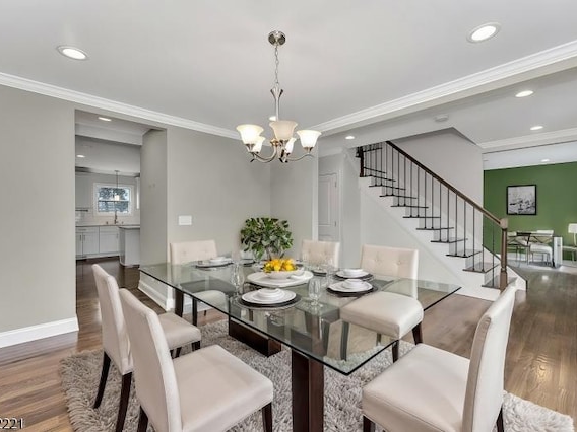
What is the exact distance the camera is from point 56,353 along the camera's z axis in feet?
8.62

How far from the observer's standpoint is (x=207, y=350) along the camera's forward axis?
1.61 metres

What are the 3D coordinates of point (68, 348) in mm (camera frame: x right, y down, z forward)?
(-2024, 1223, 2723)

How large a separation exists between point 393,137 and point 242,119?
219 cm

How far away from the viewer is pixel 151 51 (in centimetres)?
226

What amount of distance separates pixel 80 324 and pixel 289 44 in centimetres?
358

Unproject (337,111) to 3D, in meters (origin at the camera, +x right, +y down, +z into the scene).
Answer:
(0.60, -1.28, 3.52)

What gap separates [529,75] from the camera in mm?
2338

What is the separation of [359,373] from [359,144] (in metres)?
3.52

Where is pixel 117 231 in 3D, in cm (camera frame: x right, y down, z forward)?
(-461, 43, 795)

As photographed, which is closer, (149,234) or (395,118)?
(395,118)

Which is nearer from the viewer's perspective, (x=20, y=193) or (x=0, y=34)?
(x=0, y=34)

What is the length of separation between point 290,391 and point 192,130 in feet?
11.2

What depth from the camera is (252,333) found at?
104 inches

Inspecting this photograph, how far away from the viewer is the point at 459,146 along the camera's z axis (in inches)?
207

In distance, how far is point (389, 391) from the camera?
4.08 feet

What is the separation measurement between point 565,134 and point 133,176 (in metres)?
9.12

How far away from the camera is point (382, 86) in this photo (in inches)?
112

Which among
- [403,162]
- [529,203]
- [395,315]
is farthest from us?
[529,203]

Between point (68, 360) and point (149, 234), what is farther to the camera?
point (149, 234)

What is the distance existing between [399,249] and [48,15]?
3.09 meters

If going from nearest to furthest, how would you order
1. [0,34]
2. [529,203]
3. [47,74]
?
[0,34] < [47,74] < [529,203]

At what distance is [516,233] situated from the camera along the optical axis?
7.19m
